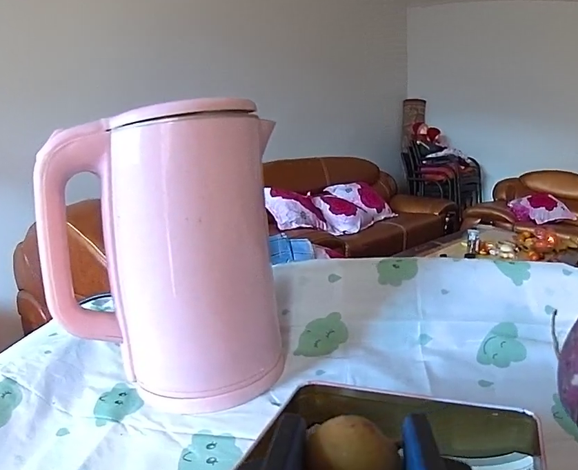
the spot at pixel (527, 12) camera range - 3.54m.
the spot at pixel (188, 16) camera range - 2.58m.
the spot at pixel (327, 433) camera range - 0.10m.
the spot at pixel (272, 44) camera range - 3.14m.
the spot at pixel (82, 446) camera range - 0.26m.
